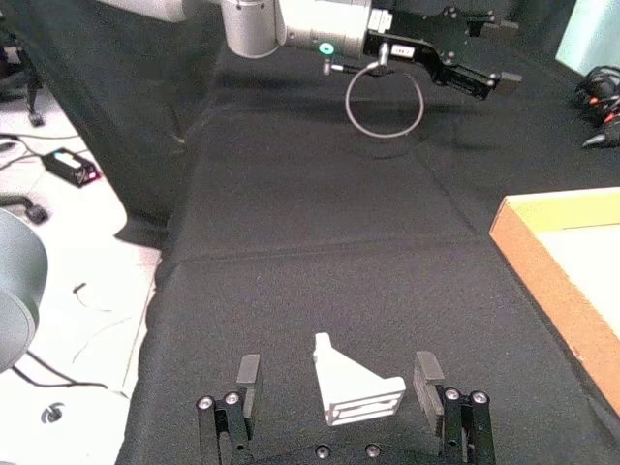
From where this photo was taken, how far away is point x=337, y=163?
About 40.2 centimeters

what depth is point x=526, y=67 at
About 62.7 centimeters

Which one is farther, camera-wise: point x=557, y=375 or point x=42, y=360?
Point x=42, y=360

Which is the more distant of point x=209, y=419 and point x=134, y=310?
Point x=134, y=310

